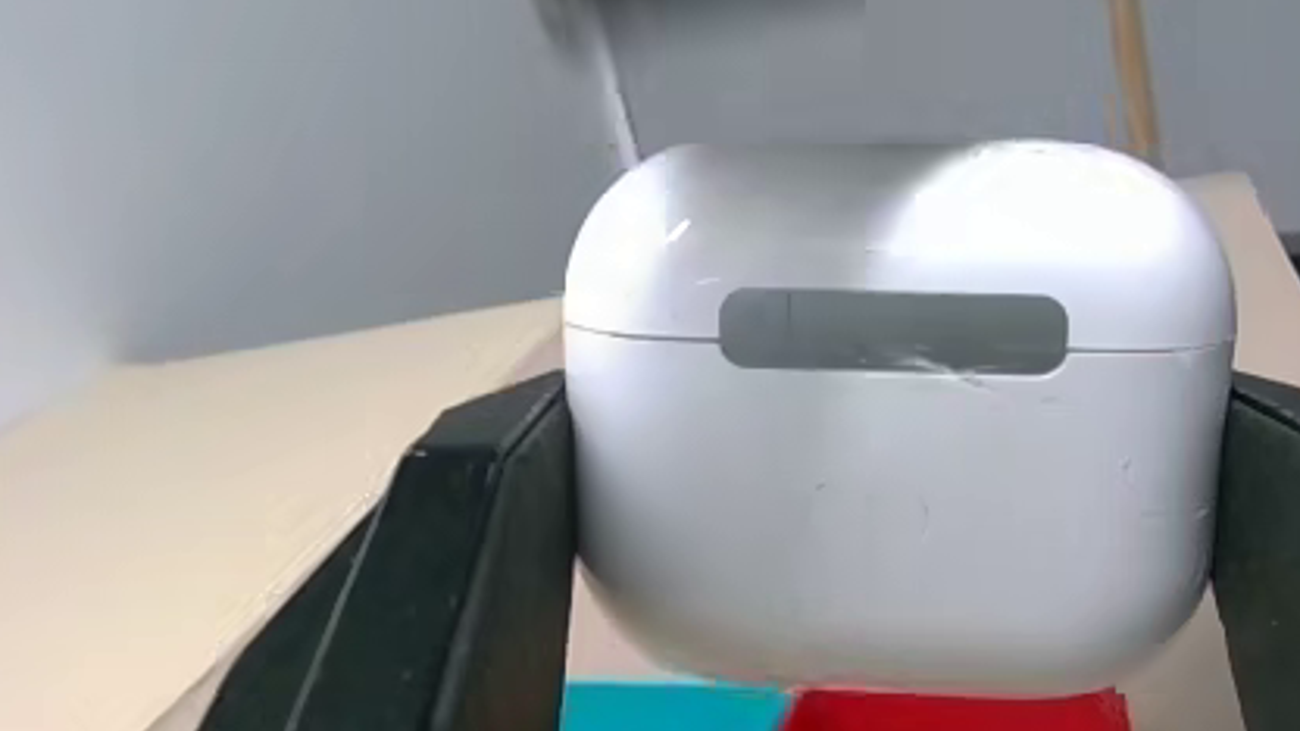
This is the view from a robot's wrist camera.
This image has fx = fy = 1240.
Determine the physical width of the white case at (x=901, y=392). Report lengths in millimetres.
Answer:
approx. 48 mm
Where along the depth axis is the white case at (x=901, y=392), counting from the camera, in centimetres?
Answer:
approx. 8.9 cm
